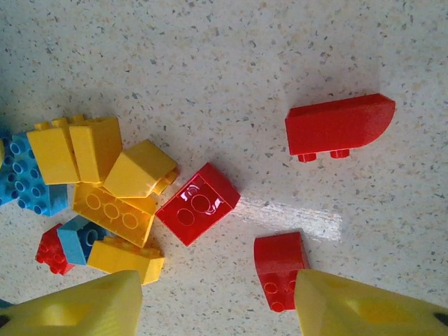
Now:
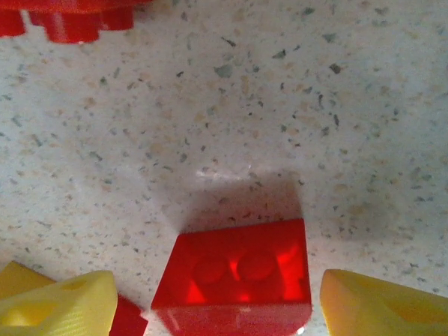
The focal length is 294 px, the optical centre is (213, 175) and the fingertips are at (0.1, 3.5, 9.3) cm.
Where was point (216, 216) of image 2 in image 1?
[321, 92]
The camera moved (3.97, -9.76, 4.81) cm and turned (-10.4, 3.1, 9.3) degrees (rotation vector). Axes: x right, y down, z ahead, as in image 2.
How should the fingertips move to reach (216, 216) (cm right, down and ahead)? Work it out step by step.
In image 1: (321, 92)
Lens distortion: small
Corrected for the turn = (321, 92) rotated by (10.4, -3.1, -9.3) degrees = (291, 16)
Disparity in y = 16 - 216 = -200 px
Pixels from centre = 16 - 175 = -159 px
Depth = (focal length × move down - pixels from centre × move ahead) / disparity = (294 × (-9.76) - (-159) × 4.81) / (-200) = (-2869.44 - (-764.79)) / (-200) = -2104.65 / (-200) = 10.5 cm
Right of the camera = (x - centre x) × depth / focal length = (216 - 213) × 10.5 / 294 = 0.1 cm
Down from the camera = (y - centre y) × depth / focal length = (216 - 175) × 10.5 / 294 = 1.5 cm
From the fingertips = (right, down, depth) - fingertips = (0.1, 1.5, 10.5) - (0.1, 3.5, 9.3) = (0.0, -2.0, 1.2) cm
Is that point where the fingertips would close? no
